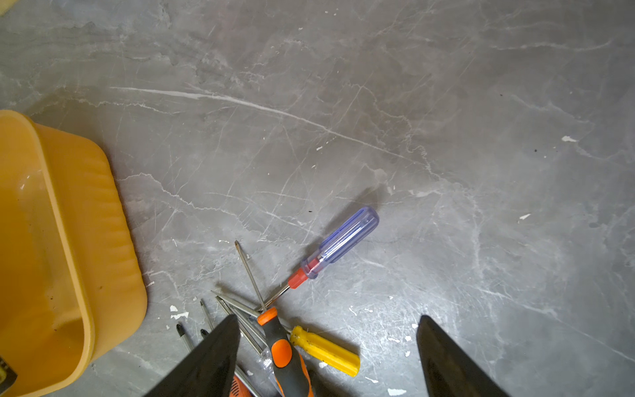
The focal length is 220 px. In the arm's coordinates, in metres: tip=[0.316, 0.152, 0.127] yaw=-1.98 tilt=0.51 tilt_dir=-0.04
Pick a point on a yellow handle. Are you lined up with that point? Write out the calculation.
Yellow handle: at (322, 349)
Spot straight below the gripper: (345, 255)
Gap right in the picture ≈ -0.019 m
Gap up in the picture ≈ -0.077 m
Picture right, in the arm's axes = (cos(yaw), sin(yaw)) = (cos(-1.98), sin(-1.98)) = (-0.398, -0.917)
Picture up, in the arm's axes = (-sin(yaw), cos(yaw)) = (0.917, -0.398)
Move = gap right × picture right + gap up × picture up = -0.019 × (-0.398, -0.917) + (-0.077) × (0.917, -0.398) = (-0.063, 0.048) m
Target = tip + move = (0.316, 0.152) + (-0.063, 0.048) = (0.253, 0.200) m
Length of the move = √((-0.063)² + 0.048²) = 0.079 m
Lined up (within 0.02 m)? 0.079 ≥ 0.02, so no
